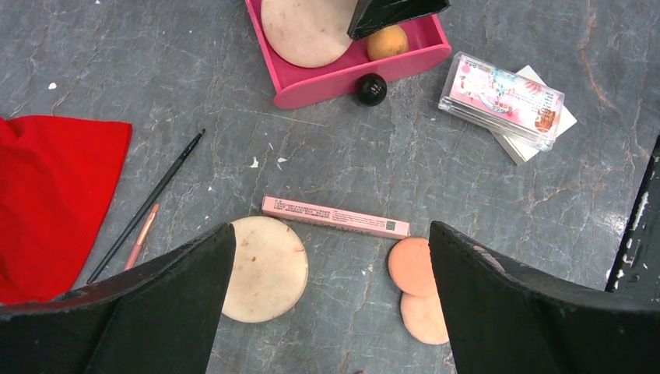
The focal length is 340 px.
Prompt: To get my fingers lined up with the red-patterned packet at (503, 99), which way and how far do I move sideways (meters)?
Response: 0.165 m right

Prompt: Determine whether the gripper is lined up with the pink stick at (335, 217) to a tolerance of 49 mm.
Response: no

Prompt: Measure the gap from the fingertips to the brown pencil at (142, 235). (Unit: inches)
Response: approximately 8.5 in

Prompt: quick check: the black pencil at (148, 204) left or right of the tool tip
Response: left

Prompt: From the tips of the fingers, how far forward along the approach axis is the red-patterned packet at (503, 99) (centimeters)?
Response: approximately 19.0 cm

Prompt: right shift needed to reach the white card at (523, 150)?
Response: yes

